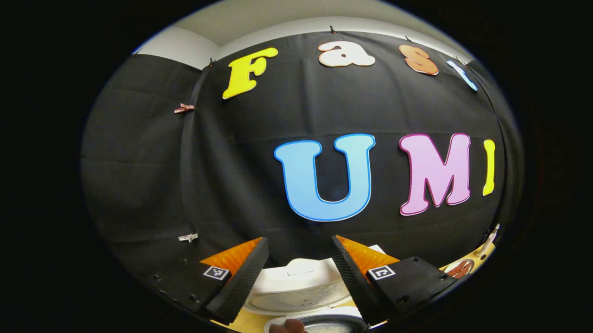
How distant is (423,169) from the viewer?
340 millimetres

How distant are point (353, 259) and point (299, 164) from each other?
1.273 ft

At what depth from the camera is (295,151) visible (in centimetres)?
46.4

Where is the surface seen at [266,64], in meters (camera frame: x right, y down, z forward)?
(-0.141, -0.549, 0.498)

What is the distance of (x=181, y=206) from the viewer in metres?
0.531

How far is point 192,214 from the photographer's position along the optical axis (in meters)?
0.555

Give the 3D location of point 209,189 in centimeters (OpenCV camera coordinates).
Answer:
(-38.5, 9.4, 56.3)

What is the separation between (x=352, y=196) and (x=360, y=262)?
1.160 ft

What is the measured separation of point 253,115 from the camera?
20.17 inches

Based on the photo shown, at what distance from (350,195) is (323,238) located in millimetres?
186

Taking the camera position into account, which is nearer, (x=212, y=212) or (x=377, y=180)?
(x=377, y=180)

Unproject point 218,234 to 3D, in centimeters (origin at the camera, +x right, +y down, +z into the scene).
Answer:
(-36.2, 33.3, 55.3)

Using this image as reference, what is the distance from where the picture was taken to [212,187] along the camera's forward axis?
55.8 centimetres

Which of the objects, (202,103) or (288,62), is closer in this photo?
(288,62)

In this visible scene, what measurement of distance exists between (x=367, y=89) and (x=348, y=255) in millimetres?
524

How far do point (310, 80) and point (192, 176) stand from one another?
68.5 cm

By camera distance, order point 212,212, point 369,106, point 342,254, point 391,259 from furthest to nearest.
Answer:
1. point 212,212
2. point 369,106
3. point 342,254
4. point 391,259

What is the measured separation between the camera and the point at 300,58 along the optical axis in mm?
454

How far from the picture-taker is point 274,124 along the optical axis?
1.598 ft

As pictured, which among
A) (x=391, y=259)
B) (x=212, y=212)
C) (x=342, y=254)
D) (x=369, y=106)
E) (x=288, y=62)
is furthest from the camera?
(x=212, y=212)

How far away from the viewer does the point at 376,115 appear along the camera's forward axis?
0.386m

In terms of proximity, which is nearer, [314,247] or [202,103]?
[314,247]

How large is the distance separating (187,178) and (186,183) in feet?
0.093
